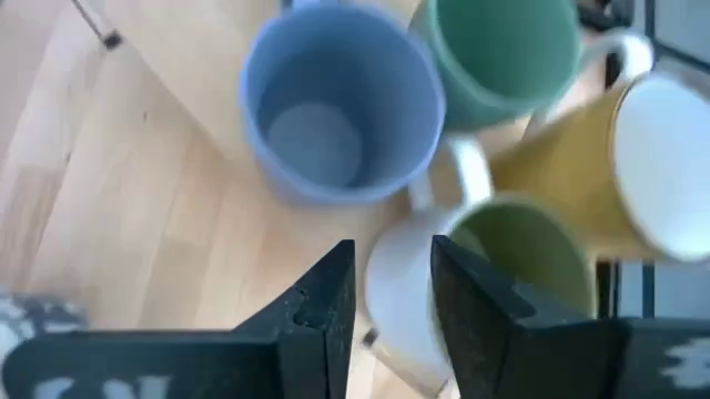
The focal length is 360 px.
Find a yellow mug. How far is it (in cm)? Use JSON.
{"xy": [612, 165], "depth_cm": 16.3}
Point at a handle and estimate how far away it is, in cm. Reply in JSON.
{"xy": [619, 42], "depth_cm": 21.1}
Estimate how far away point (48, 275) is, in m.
0.310
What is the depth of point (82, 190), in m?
0.330
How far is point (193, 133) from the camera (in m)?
0.364
